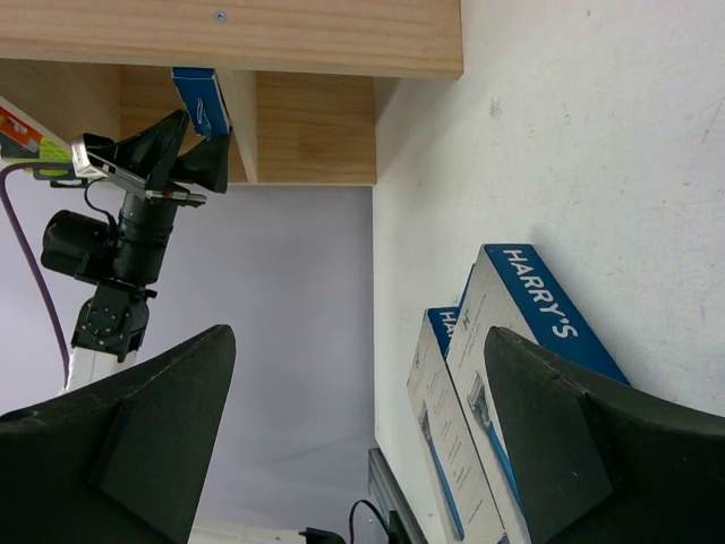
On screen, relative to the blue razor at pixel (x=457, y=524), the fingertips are higher.
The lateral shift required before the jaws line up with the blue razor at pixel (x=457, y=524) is 7.4cm right.
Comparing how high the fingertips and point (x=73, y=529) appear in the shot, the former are higher.
